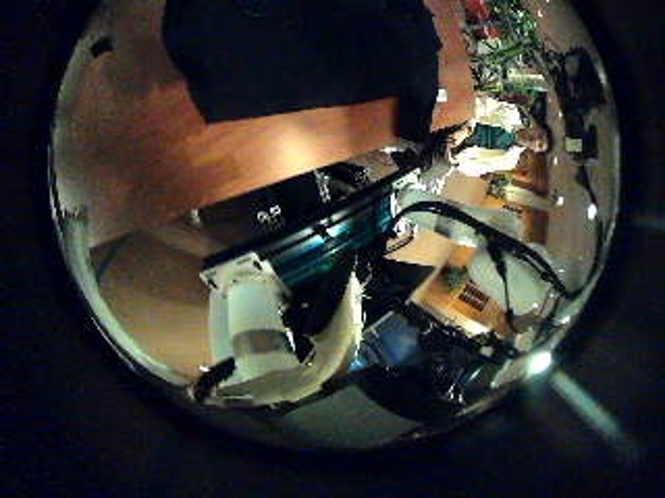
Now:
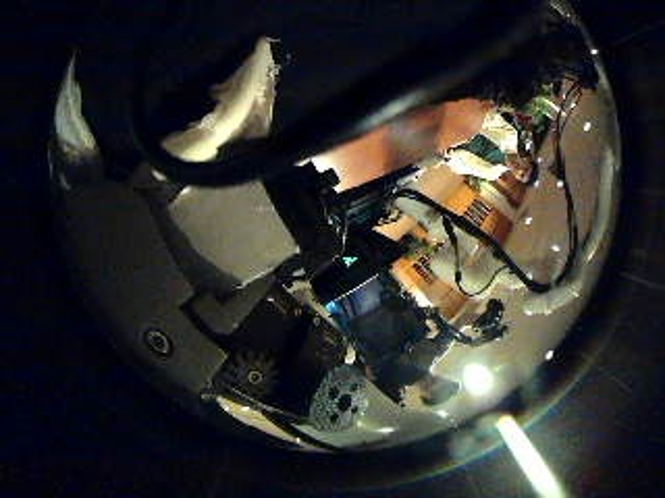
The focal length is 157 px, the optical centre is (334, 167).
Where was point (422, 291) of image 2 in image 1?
[475, 320]
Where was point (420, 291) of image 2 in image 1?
[473, 321]
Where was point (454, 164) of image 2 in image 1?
[466, 167]
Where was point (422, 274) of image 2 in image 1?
[471, 303]
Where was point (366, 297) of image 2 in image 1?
[400, 343]
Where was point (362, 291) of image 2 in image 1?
[392, 339]
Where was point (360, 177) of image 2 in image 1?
[310, 155]
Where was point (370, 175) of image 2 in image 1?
[327, 154]
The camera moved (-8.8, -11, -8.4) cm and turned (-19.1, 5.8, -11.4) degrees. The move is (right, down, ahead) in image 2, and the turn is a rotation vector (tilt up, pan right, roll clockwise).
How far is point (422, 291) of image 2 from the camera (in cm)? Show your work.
Same point in image 1: (475, 320)
Lens distortion: too large to triangulate
Depth ≈ 335.1 cm
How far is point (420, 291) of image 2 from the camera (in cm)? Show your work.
Same point in image 1: (473, 321)
Lens distortion: too large to triangulate
Depth ≈ 336.6 cm
